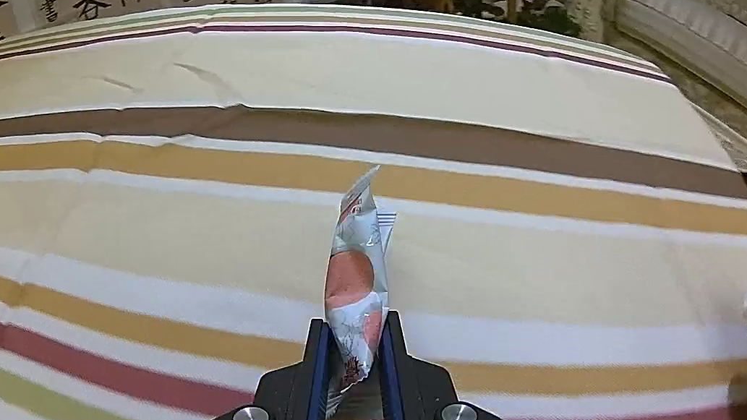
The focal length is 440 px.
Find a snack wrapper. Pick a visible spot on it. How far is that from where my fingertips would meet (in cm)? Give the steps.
Where the fingertips would meet: at (352, 338), depth ≈ 13.1 cm
Snack wrapper: at (353, 293), depth ≈ 11.7 cm
Ahead = object depth - fingertip depth = 11.7 - 13.1 = -1.4 cm
Right of the fingertips ≈ 0.0 cm
Down from the fingertips ≈ -1.6 cm
Total distance = sqrt(ahead^2 + right^2 + down^2) = sqrt((-1.4)^2 + 0.0^2 + (-1.6)^2) = 2.1 cm
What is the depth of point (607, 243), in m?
0.183
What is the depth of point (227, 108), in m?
0.247
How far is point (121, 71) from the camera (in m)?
0.288
